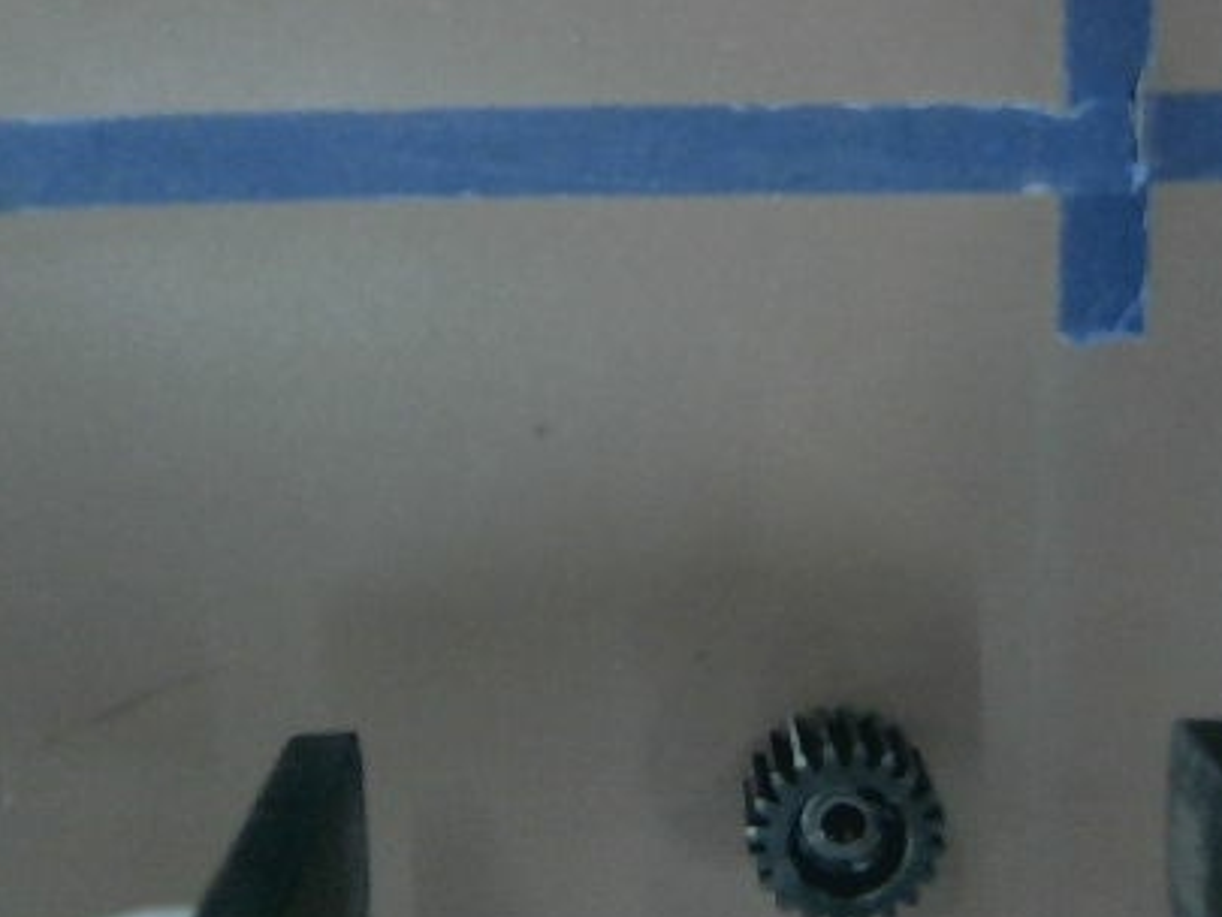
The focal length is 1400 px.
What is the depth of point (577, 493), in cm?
15.9
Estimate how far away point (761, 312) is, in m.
0.157
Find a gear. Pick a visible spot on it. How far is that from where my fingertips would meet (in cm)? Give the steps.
Where the fingertips would meet: pixel (756, 766), depth: about 16.0 cm
Gear: pixel (843, 809), depth: about 15.8 cm
Ahead = object depth - fingertip depth = 15.8 - 16.0 = -0.2 cm
Right of the fingertips: about 1.0 cm
Down from the fingertips: about 0.4 cm
Total distance = sqrt(ahead^2 + right^2 + down^2) = sqrt((-0.2)^2 + 1.0^2 + 0.4^2) = 1.1 cm
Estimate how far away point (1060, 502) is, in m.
0.159
